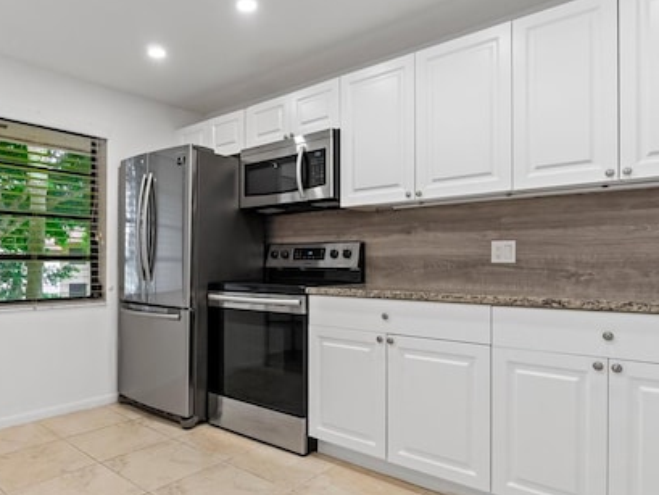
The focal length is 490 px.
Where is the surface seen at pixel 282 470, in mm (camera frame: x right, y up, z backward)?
(-241, -1128, -2377)

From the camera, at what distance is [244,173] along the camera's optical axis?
3222 millimetres

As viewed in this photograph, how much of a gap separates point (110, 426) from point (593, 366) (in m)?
2.63

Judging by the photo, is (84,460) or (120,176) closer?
(84,460)

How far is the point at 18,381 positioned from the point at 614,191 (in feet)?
11.3

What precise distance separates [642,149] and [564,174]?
0.84 ft

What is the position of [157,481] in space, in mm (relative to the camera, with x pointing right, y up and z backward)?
(-824, -1118, -2156)

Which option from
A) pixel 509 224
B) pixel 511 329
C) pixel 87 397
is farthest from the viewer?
pixel 87 397

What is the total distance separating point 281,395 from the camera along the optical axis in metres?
2.66

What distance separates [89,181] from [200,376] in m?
1.63

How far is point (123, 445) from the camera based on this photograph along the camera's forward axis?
101 inches

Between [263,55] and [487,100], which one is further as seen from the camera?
[263,55]

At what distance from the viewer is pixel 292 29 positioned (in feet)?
8.94

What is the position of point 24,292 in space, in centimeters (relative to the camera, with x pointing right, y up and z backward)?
(-200, -29, -292)

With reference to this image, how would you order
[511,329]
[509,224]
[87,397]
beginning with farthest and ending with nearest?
[87,397] → [509,224] → [511,329]

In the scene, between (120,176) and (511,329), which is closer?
(511,329)

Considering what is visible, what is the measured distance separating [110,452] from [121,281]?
4.27 feet

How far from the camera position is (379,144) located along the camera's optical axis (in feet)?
8.68

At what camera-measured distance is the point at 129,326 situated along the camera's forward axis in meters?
3.26

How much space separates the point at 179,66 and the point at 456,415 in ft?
8.57

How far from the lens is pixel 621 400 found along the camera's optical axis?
5.92 feet

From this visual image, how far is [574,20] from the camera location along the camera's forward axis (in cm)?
216

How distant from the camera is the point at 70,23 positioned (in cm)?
249
